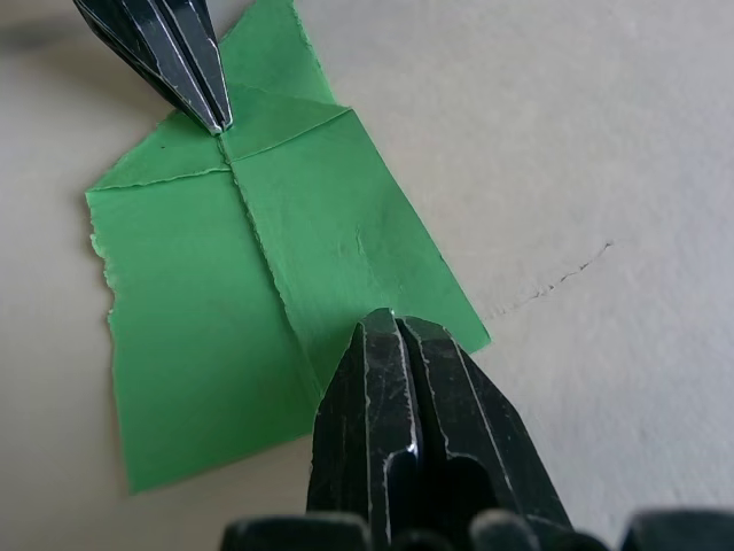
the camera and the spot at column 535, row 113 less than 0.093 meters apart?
No.

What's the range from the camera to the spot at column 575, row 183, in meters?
0.130 meters.

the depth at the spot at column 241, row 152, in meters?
0.126 meters.

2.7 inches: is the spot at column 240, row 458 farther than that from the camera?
Yes.

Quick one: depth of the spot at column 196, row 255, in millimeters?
111 millimeters.

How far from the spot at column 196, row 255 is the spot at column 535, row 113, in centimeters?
11.0 centimeters.

